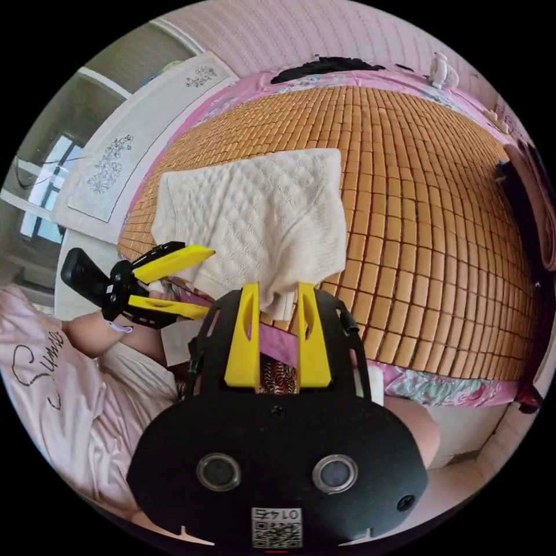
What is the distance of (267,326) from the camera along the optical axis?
0.259 m

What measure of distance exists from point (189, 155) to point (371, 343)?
3.059ft

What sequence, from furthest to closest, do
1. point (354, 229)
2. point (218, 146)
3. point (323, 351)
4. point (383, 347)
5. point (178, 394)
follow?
point (218, 146), point (178, 394), point (354, 229), point (383, 347), point (323, 351)

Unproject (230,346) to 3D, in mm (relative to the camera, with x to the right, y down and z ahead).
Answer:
(-22, 30, 71)

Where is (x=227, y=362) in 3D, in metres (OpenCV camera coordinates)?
(-0.022, 0.035, 0.064)

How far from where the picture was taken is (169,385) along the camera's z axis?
1.002ft

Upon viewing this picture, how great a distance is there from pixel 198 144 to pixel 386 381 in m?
1.039

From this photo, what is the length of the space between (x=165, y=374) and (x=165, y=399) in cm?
7.5

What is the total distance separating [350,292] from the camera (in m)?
0.224

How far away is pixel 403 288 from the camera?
0.196m

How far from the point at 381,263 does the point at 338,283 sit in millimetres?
73

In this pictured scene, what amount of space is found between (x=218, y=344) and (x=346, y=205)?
28.5 centimetres

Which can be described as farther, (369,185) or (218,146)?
(218,146)

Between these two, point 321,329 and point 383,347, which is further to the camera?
point 383,347

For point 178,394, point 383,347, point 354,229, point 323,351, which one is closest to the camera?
point 323,351

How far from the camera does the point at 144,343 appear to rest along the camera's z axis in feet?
1.204

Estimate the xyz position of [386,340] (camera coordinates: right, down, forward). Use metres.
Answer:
(0.152, 0.083, 0.193)

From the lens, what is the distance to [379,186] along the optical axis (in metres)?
0.233

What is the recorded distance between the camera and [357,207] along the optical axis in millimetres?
244

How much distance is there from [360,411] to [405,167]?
1.305 feet

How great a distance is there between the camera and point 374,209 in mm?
231

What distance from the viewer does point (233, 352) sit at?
68 millimetres
